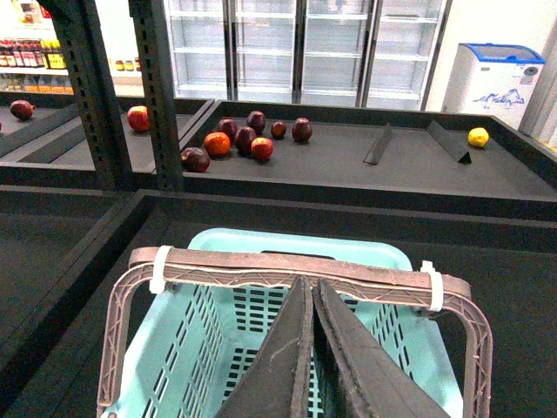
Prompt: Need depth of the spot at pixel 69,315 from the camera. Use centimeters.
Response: 54.5cm

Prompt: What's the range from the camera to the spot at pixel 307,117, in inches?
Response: 59.9in

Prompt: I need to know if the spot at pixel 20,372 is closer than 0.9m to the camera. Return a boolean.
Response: True

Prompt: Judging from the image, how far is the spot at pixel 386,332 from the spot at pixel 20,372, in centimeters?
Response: 47.5cm

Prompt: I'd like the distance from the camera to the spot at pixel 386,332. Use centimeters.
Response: 42.5cm

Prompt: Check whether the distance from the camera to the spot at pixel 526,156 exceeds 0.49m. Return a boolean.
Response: True

